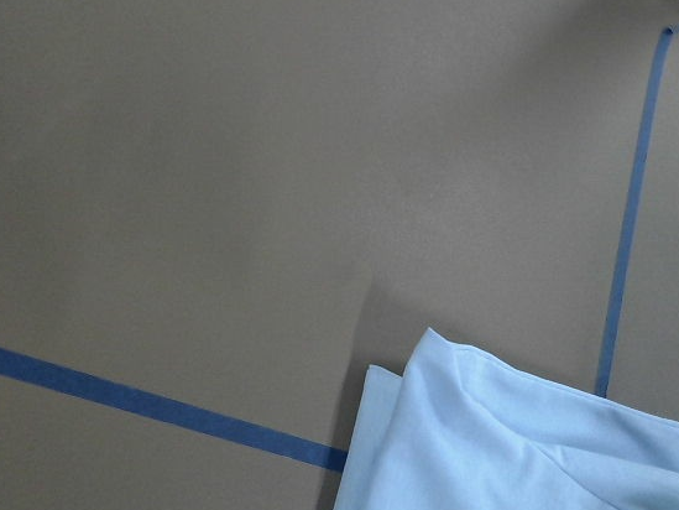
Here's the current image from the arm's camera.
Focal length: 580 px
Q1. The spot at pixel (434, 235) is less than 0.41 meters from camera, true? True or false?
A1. True

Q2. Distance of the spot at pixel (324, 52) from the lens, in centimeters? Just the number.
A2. 30.7

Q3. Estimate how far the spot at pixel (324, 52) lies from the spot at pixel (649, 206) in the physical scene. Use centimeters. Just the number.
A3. 23.6

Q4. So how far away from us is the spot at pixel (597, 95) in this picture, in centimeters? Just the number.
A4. 37.5

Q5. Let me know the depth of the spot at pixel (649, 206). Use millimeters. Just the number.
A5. 378

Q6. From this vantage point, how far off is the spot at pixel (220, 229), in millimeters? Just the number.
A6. 272

